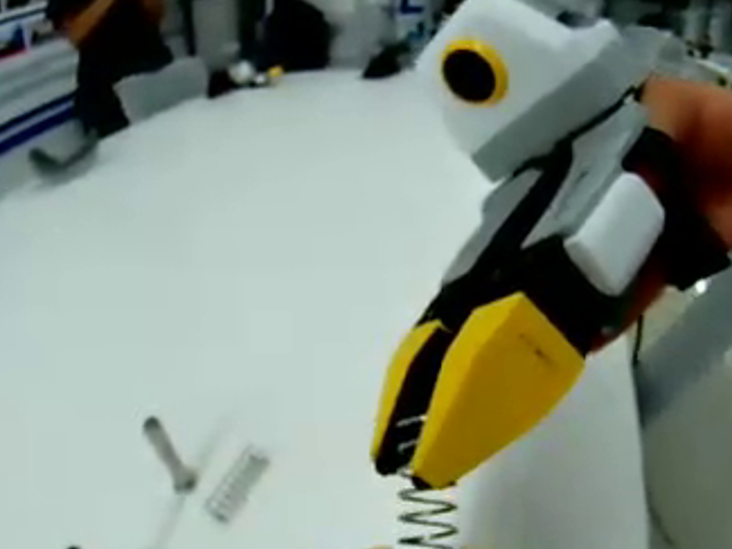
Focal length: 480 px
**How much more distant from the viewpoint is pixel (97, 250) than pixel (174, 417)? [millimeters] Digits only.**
238

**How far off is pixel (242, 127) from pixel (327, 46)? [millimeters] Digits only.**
1431

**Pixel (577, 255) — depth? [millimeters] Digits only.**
112

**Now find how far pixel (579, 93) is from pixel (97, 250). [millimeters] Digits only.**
583

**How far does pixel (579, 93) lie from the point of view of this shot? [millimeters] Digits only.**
140

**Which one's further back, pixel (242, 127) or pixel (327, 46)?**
pixel (327, 46)

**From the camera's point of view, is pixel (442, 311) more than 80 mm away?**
Yes

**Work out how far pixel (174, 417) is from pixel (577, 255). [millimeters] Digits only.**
295

